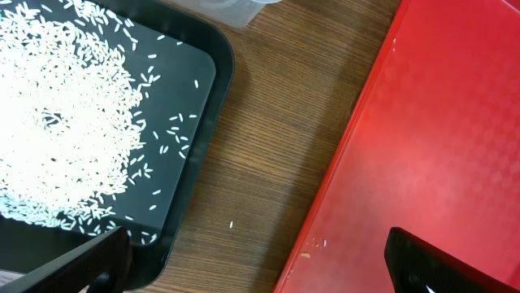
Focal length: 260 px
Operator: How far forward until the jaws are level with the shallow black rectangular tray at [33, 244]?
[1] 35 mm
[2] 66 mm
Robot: 2
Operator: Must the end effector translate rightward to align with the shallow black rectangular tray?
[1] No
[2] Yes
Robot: 1
